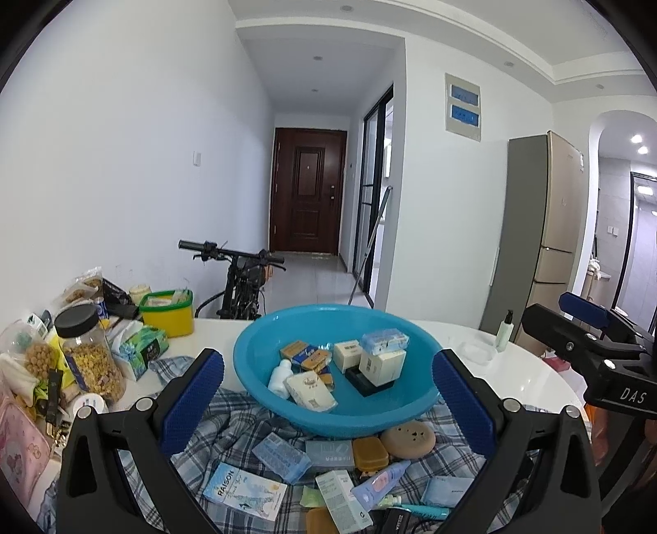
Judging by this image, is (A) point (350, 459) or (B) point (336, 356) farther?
(B) point (336, 356)

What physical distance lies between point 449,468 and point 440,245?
1670mm

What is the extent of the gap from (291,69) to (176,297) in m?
2.730

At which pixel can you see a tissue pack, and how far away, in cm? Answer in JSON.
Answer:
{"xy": [141, 349], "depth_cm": 38.0}

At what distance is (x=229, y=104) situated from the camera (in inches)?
57.52

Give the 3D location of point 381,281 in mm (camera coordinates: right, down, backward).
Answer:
(424, 31, -1967)

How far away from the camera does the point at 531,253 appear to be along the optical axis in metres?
1.350

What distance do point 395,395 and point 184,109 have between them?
1412 mm

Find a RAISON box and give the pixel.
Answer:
(244,491)

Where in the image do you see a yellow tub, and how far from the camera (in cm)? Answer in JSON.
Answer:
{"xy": [166, 311], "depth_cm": 48.3}

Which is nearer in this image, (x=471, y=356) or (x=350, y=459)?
(x=350, y=459)

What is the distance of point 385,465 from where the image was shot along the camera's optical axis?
25.0 cm

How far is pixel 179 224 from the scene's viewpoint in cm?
111.2

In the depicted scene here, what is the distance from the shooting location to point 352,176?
349.9 cm

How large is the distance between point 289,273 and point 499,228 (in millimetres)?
2624

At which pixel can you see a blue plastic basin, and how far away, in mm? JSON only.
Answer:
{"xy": [263, 353], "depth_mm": 429}

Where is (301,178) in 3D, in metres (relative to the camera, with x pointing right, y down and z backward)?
(-0.454, -1.674, -4.018)

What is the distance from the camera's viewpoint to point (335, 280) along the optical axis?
331.5 centimetres

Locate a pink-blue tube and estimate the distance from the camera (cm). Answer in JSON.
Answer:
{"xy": [379, 483], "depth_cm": 21.7}

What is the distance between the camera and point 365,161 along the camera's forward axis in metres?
2.924

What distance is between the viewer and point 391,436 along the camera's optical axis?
302 millimetres

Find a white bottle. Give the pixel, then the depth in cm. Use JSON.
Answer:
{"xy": [280, 374], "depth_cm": 39.1}

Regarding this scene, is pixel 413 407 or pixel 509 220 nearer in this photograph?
pixel 413 407
